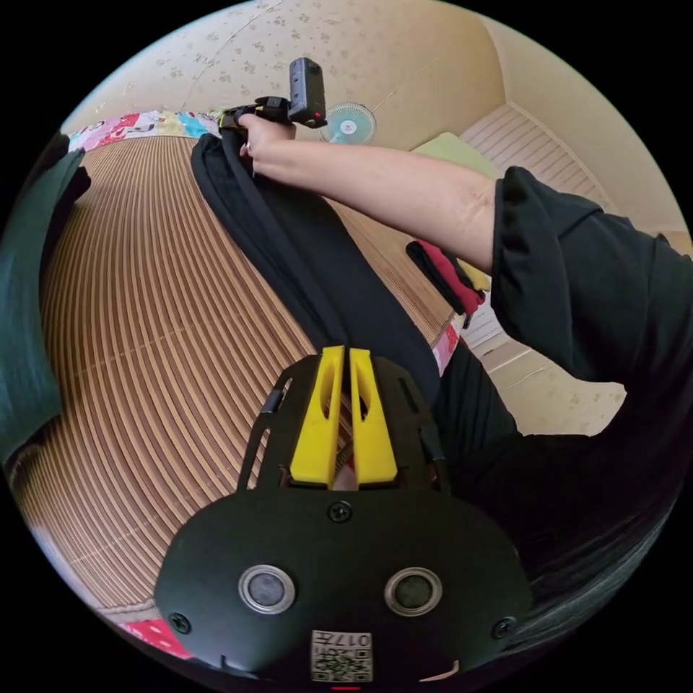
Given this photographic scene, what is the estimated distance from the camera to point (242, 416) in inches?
5.51

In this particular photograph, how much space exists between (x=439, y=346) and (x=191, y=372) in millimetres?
432

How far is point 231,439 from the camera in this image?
12.5 centimetres

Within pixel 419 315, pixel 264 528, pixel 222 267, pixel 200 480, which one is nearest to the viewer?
pixel 264 528

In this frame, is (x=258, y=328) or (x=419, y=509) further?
(x=258, y=328)

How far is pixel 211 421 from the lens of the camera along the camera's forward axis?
123mm

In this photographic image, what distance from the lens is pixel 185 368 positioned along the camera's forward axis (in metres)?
0.125

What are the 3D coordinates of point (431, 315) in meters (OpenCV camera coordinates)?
(0.204, -0.099, 0.492)

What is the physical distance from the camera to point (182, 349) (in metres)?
0.129

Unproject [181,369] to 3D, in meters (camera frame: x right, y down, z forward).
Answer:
(-0.128, 0.012, 0.122)

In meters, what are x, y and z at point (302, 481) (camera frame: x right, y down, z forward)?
(-0.016, 0.042, 0.059)

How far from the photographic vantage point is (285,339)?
0.198 meters

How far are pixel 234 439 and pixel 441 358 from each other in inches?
16.21

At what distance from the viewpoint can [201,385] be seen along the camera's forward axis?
12.8cm

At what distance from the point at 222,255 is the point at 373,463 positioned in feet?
0.807

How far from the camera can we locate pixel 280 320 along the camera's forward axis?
203 millimetres

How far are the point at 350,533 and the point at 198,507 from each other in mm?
124

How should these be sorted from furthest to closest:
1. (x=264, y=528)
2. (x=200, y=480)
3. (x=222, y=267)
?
(x=222, y=267)
(x=200, y=480)
(x=264, y=528)

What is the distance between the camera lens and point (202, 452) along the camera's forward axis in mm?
108

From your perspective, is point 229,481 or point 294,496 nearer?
point 294,496

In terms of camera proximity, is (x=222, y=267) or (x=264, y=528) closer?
(x=264, y=528)
